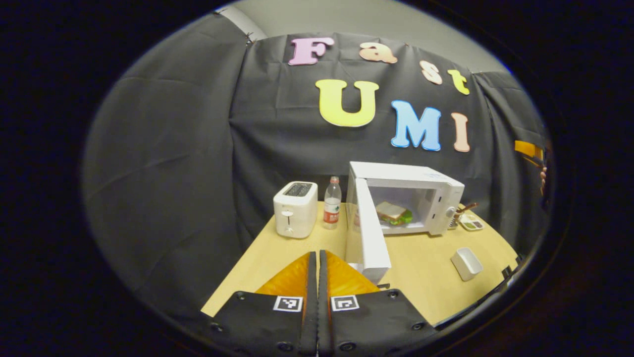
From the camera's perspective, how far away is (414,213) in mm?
610

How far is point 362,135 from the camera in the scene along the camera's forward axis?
79.8 cm

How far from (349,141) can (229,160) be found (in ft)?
2.23

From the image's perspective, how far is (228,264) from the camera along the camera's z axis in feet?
2.48

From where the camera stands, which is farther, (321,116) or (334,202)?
(321,116)

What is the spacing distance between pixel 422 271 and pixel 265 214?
2.942 ft

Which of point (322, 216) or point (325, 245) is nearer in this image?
point (325, 245)

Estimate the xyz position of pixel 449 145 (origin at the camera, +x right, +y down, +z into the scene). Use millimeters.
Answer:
(869, -268, 743)

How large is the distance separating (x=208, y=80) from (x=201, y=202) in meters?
0.73

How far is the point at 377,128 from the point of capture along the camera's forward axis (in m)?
0.78

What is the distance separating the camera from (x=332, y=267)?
10.7 centimetres

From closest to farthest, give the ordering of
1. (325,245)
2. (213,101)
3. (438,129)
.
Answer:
(325,245), (213,101), (438,129)

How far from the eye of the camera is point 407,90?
0.70 meters

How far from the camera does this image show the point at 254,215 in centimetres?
96.2

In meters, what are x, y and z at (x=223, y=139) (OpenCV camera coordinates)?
(-0.509, -0.262, 0.727)

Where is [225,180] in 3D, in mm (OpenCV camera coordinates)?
(-509, -5, 772)

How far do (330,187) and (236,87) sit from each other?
0.88 meters

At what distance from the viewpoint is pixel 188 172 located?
540mm

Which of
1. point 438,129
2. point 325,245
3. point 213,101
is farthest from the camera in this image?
point 438,129

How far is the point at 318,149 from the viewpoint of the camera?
818mm

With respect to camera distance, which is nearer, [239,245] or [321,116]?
[321,116]

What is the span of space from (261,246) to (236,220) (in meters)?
0.51

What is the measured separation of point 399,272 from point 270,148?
2.782ft
